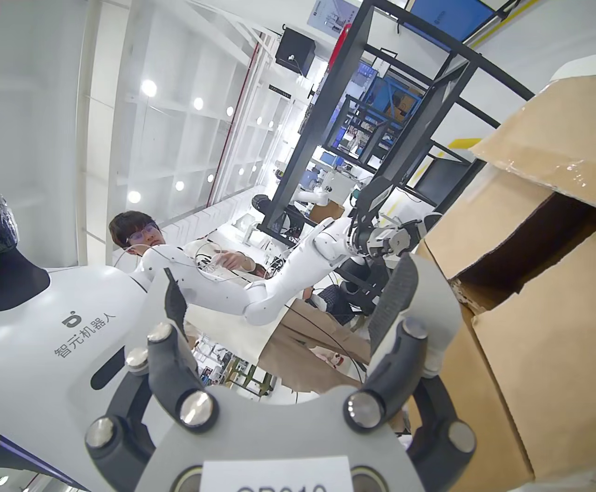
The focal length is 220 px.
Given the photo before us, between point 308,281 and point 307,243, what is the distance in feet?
0.340

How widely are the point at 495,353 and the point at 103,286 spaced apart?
502mm

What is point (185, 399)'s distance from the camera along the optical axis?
0.198ft

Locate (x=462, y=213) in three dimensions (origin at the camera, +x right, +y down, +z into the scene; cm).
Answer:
(22.5, -4.1, 28.5)

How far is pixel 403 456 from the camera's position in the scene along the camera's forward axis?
48 millimetres

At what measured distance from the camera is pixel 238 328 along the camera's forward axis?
2.902 feet

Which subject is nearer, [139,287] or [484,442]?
[484,442]

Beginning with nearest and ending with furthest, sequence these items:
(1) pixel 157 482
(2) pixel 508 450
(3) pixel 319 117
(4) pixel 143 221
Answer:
1. (1) pixel 157 482
2. (2) pixel 508 450
3. (3) pixel 319 117
4. (4) pixel 143 221

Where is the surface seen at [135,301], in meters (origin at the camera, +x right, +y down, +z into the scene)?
(-0.259, 0.094, 0.371)

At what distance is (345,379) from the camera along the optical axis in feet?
3.024

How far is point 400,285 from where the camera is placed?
92 mm

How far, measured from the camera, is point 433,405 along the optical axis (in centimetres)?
7.0

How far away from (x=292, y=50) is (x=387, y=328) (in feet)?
12.685

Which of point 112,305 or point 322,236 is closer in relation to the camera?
point 112,305

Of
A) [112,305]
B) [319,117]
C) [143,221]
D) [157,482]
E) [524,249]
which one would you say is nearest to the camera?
[157,482]

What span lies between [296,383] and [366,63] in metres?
3.331

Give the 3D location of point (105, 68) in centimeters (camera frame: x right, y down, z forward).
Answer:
(-221.1, -211.6, 245.1)

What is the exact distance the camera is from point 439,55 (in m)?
2.505

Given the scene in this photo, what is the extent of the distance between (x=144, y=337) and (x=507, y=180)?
0.352 meters

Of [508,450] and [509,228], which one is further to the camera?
[509,228]

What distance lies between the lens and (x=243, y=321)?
889 mm

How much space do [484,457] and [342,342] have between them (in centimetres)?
88.7

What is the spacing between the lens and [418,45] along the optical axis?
8.197 feet
